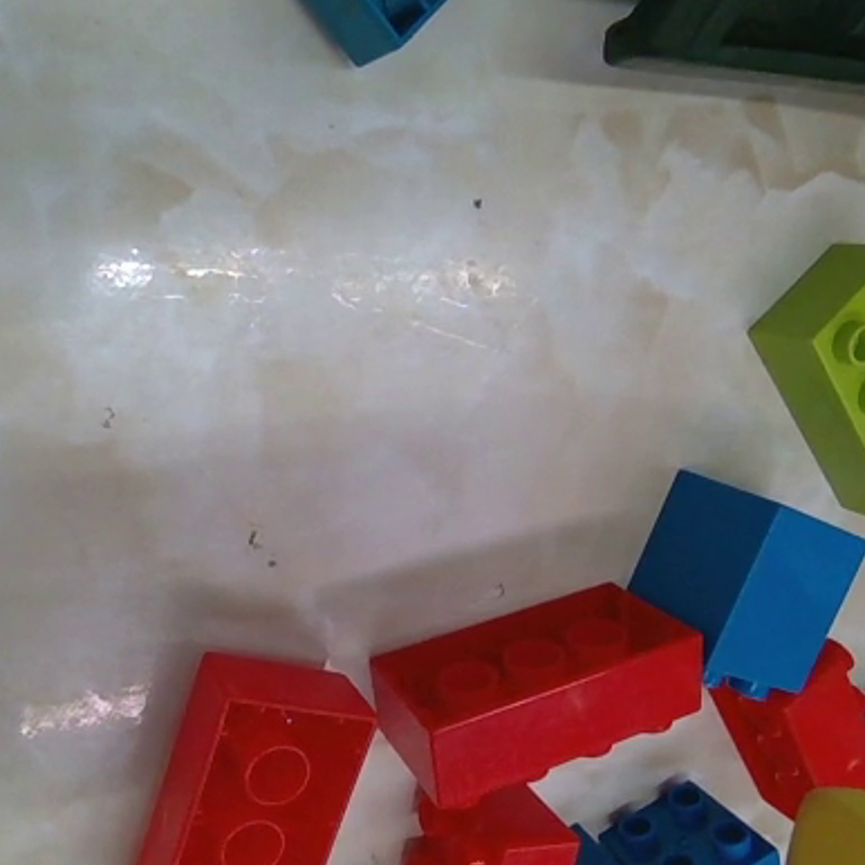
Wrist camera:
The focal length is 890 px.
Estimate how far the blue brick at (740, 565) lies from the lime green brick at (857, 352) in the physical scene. 5.7 centimeters
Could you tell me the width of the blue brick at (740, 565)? 4.3 centimeters
